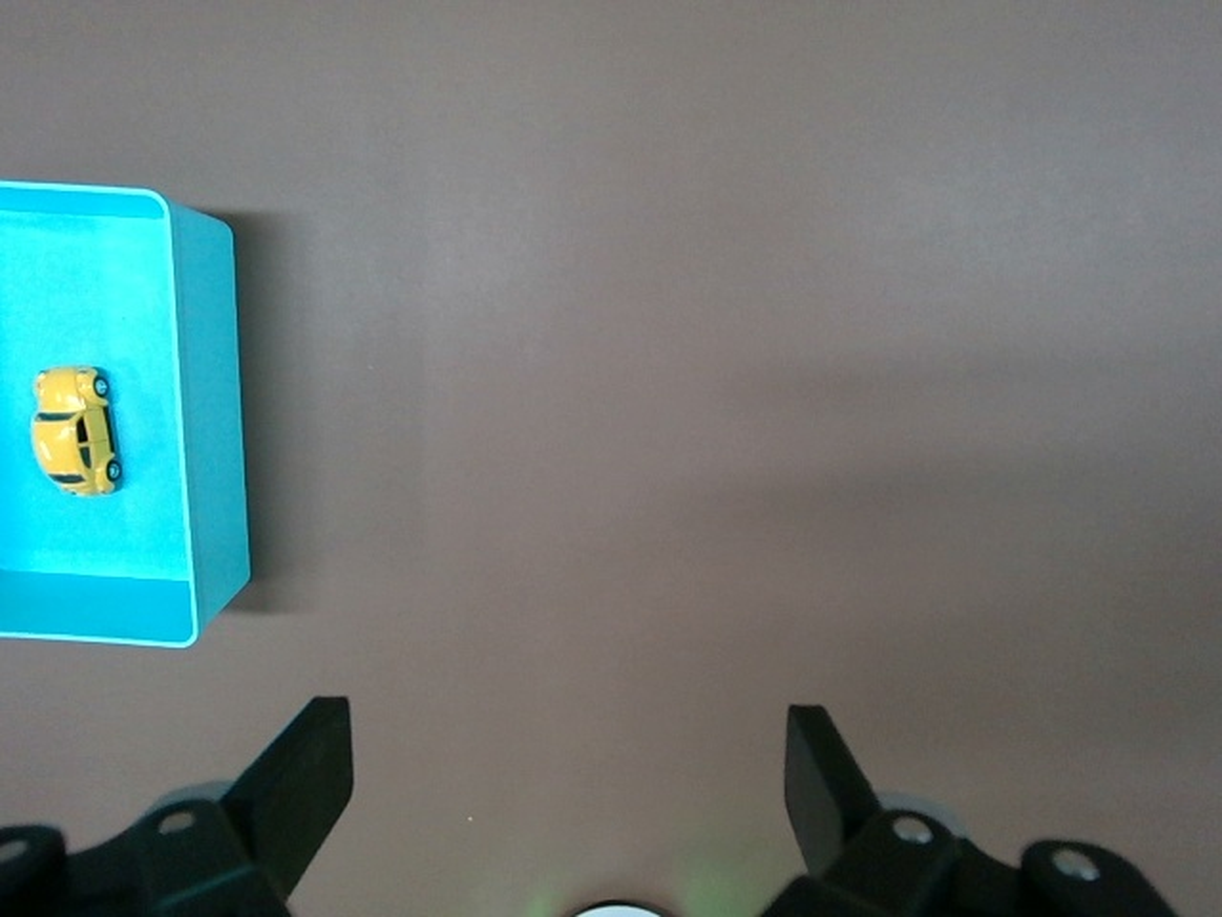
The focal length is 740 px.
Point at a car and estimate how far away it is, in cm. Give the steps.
Location: (69, 428)
Endpoints: (65, 368), (82, 495)
Span in pixels = √((82 − 65)² + (495 − 368)²) = 128 px
Physical span ≈ 10.2 cm
Depth = focal length × physical span ÷ span in pixels = 740 × 10.2 ÷ 128 = 59.0 cm
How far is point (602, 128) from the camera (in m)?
0.559
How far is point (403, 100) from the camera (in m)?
0.555
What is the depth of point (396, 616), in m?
0.643
